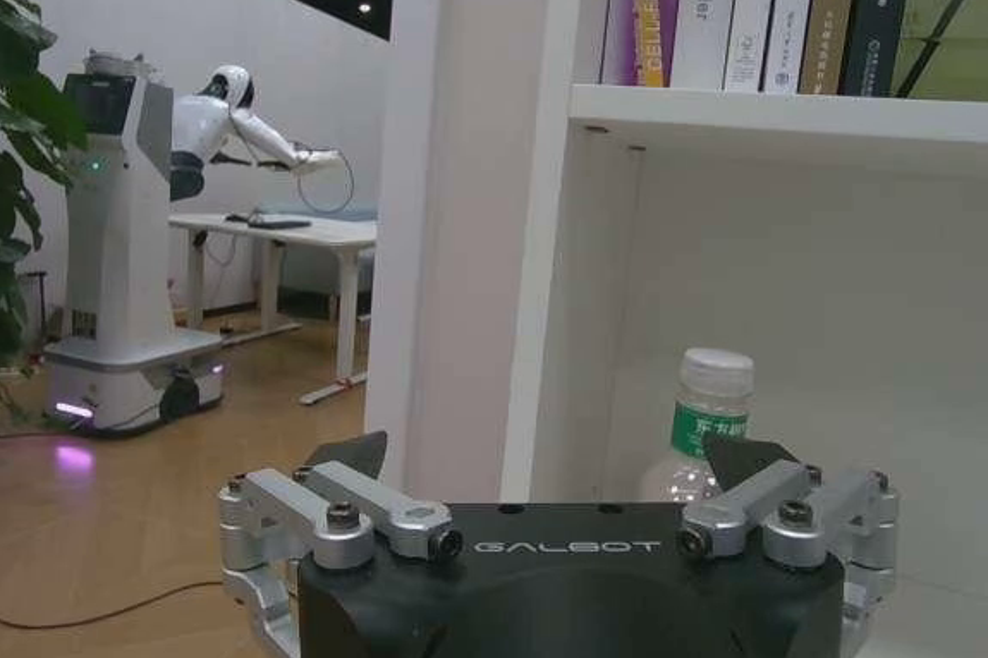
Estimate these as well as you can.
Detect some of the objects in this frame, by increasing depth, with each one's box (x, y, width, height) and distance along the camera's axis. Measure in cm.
1. clear plastic bottle: [639, 349, 115, 154], 37.3 cm
2. white mobile robot: [46, 53, 298, 382], 230.5 cm
3. white desk: [170, 215, 206, 190], 302.4 cm

